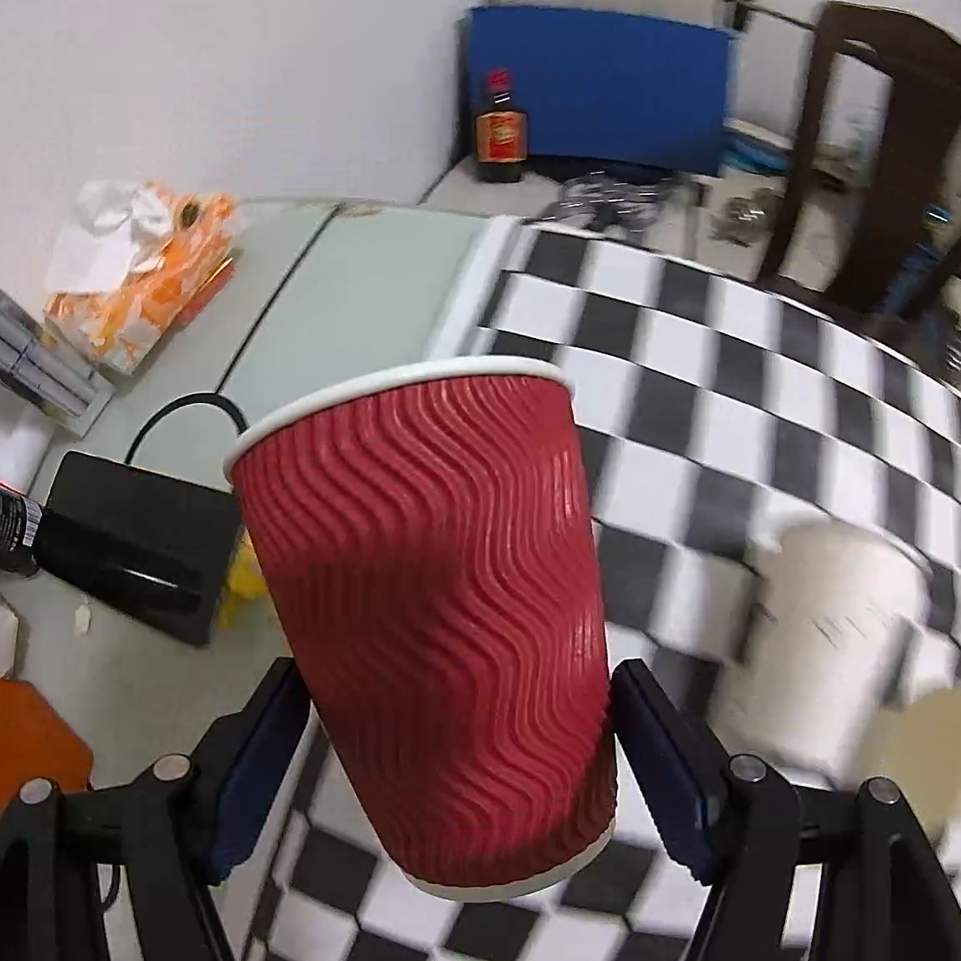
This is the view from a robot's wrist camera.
Q1. With pixel columns counted from the left edge, is the orange tissue pack's column minus the centre column positive or negative?
A1. negative

Q2. Putting the orange tissue pack and the red cup in a lunchbox without changing their sideways order in the image, on which side does the red cup end up: left or right?
A2. right

Q3. Subtracting the camera distance of the red cup from that of the orange tissue pack, is the result positive or negative?
A3. positive

Q4. Would it be incorrect to say the orange tissue pack sits farther from the lens than the red cup?
A4. no

Q5. Viewed upside down, would the red cup look higher in the photo than the orange tissue pack?
A5. yes

